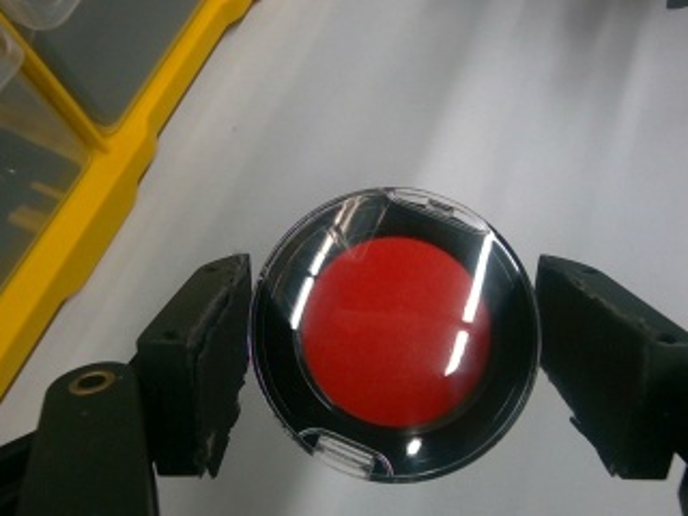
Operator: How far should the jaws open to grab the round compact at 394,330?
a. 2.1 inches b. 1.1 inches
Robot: a. 2.1 inches
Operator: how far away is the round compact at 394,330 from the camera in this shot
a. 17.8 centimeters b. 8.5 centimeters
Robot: b. 8.5 centimeters
